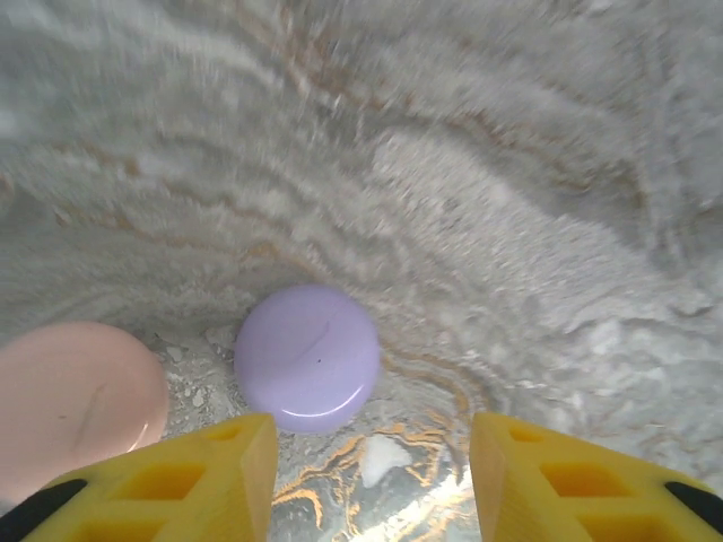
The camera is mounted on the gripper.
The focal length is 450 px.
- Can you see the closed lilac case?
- yep
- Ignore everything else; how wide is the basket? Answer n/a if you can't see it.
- n/a
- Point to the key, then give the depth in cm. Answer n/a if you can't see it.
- n/a
